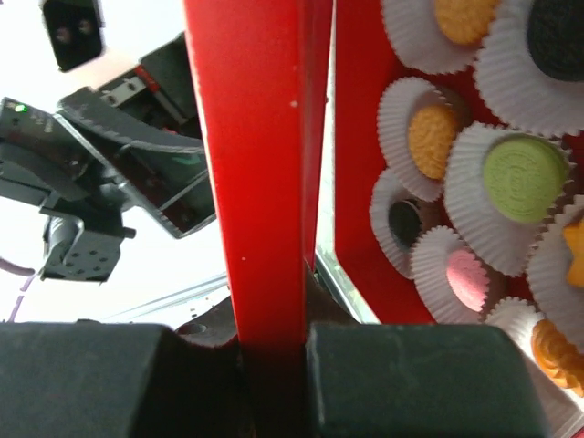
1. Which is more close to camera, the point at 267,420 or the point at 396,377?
Comparing how far the point at 267,420 and the point at 396,377 are from the camera, the nearer is the point at 396,377.
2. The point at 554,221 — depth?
The estimated depth of the point at 554,221 from the camera is 159 mm.
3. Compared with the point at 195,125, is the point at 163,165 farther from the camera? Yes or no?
no
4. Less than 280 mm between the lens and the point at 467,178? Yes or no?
yes
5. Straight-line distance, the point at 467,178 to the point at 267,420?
The segment joining the point at 467,178 and the point at 267,420 has a length of 178 mm.
